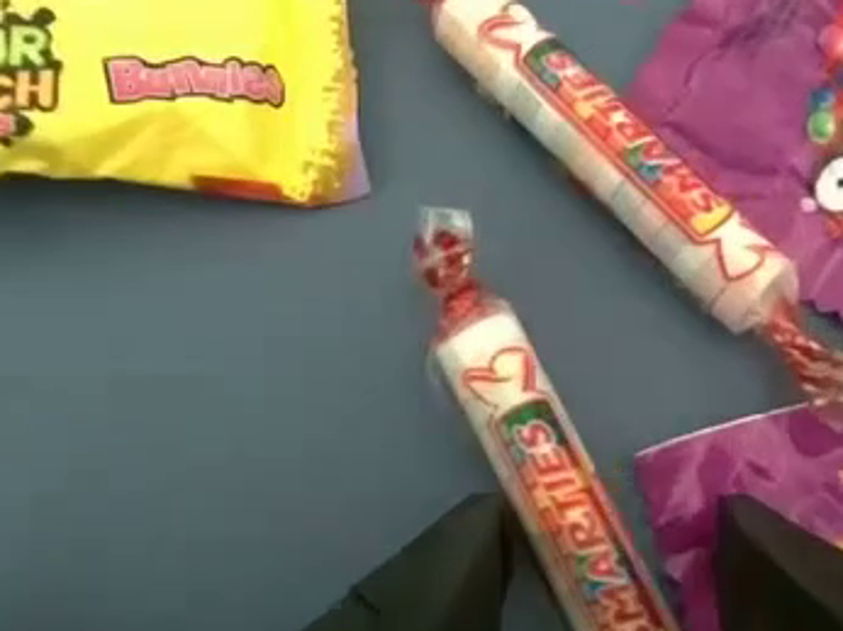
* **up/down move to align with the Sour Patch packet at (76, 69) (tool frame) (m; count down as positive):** -0.059
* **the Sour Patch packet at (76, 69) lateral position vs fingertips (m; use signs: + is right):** -0.072
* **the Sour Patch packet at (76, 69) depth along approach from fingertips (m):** 0.016
